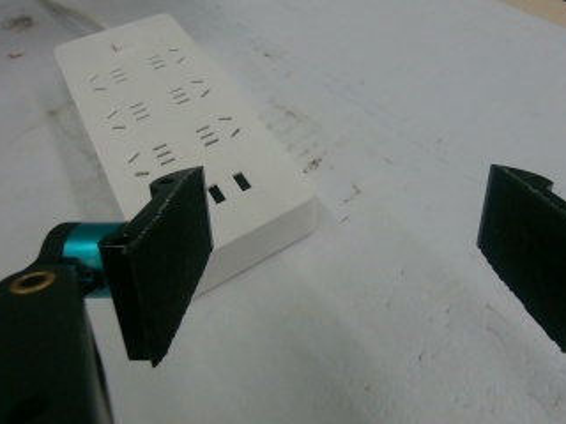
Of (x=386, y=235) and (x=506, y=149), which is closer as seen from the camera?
(x=386, y=235)

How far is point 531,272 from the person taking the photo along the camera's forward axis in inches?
3.35

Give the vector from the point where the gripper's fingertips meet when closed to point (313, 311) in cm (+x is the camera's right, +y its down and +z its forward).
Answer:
(-0.3, 4.1, 7.1)

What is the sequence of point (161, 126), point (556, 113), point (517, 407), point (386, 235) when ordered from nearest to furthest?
point (517, 407), point (386, 235), point (161, 126), point (556, 113)

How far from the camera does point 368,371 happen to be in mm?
164

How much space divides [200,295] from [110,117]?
12.0cm

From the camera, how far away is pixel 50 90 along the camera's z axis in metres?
0.30

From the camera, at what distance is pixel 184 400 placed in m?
0.17

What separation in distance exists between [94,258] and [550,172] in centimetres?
24.3

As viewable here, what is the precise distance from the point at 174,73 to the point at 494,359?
24.2cm

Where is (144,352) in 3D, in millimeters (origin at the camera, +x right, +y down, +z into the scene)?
(-27, 28, 79)

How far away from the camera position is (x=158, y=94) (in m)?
0.24

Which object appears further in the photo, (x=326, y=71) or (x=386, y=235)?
(x=326, y=71)

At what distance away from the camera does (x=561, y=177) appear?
0.703 feet

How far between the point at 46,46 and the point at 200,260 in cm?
32.6

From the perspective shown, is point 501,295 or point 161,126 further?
point 161,126

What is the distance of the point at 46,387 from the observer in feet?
0.17

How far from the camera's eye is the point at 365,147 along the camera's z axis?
0.791 feet

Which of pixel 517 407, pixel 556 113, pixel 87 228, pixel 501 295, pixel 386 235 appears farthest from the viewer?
pixel 556 113

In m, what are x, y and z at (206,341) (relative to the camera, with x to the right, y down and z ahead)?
(-0.035, 0.059, 0.179)

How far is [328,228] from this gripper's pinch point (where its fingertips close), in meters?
0.10

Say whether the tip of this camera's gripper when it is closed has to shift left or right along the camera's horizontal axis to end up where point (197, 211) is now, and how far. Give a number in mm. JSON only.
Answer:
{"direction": "left", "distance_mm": 42}

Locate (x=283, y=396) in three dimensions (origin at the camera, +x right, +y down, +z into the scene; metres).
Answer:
(0.001, 0.078, 0.162)

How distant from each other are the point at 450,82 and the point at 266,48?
0.15 metres

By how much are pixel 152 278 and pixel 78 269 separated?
15 millimetres

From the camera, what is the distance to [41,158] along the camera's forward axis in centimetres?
25.9

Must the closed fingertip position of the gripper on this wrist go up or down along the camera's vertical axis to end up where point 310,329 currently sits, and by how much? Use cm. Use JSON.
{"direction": "down", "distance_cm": 4.8}
